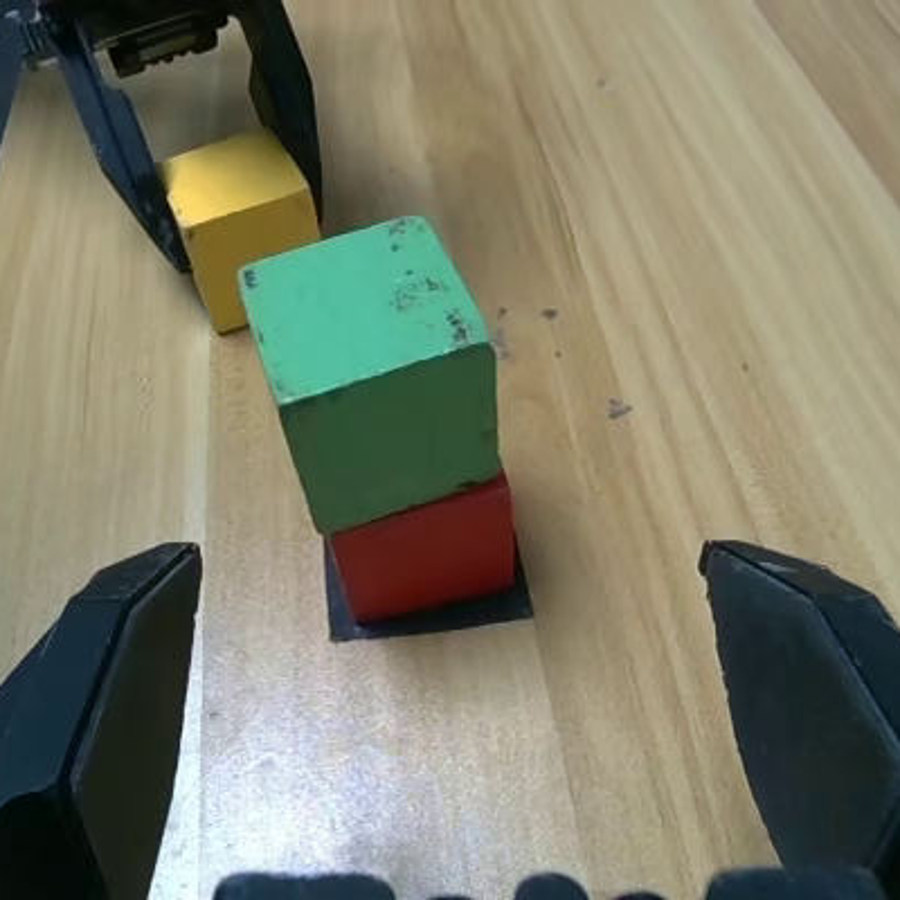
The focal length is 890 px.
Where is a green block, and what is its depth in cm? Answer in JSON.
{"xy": [379, 361], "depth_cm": 15.6}
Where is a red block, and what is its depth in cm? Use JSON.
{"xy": [439, 552], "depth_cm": 19.6}
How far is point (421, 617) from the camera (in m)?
0.213
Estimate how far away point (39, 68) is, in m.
0.394
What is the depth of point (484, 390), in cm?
16.4
